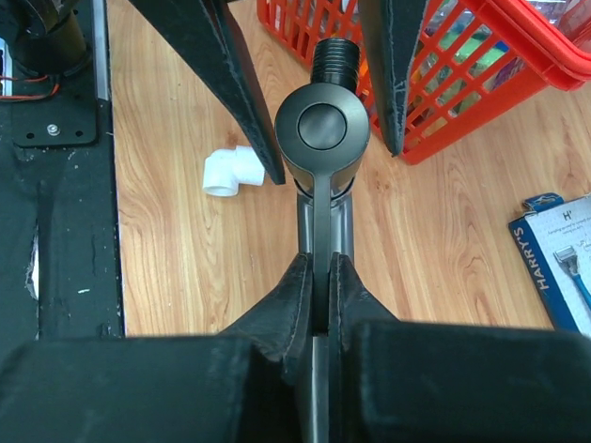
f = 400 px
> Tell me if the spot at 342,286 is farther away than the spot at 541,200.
No.
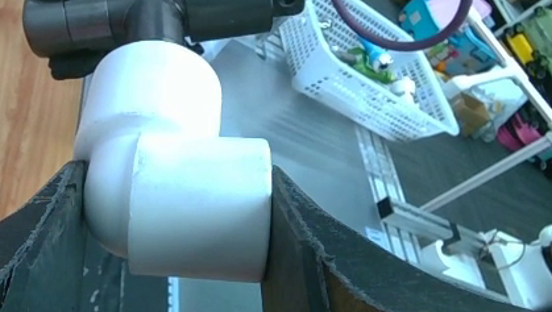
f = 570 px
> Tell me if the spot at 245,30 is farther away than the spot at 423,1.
No.
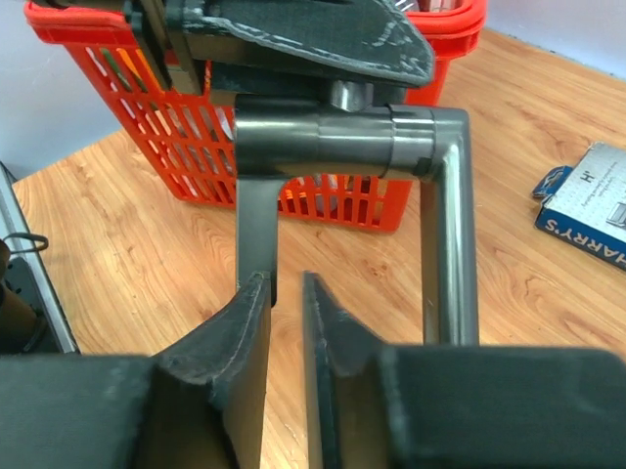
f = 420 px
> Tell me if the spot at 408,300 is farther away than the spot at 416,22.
Yes.
